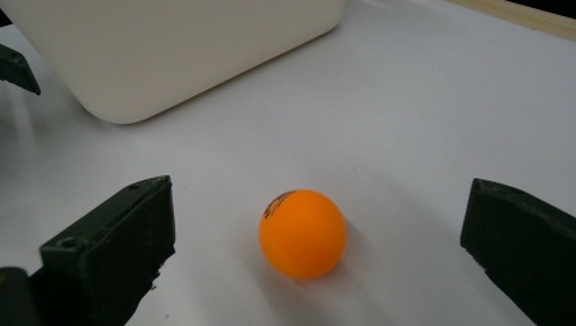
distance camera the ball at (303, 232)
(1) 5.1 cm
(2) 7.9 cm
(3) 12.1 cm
3

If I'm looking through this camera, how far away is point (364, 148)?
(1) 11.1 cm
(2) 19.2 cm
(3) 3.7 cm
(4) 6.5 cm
2

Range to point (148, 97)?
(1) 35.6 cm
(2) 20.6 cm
2

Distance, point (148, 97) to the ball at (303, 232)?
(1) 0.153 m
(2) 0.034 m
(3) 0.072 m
1

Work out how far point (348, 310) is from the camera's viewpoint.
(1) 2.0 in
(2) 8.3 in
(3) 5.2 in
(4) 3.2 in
3

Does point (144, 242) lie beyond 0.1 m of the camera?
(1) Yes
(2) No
2

